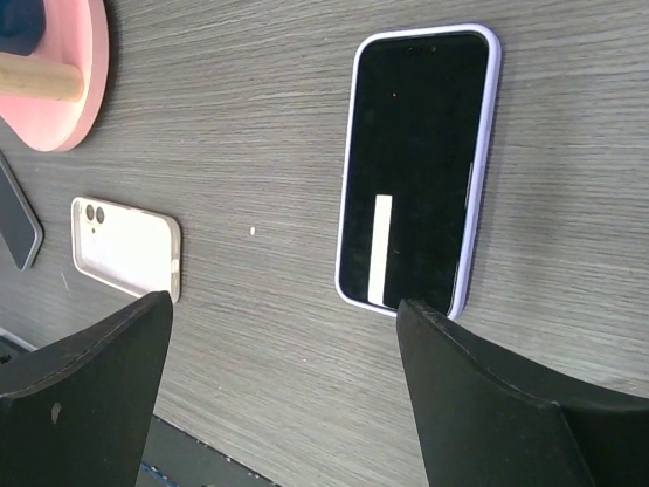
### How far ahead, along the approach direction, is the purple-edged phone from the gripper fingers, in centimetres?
10.2

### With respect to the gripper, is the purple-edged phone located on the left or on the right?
right

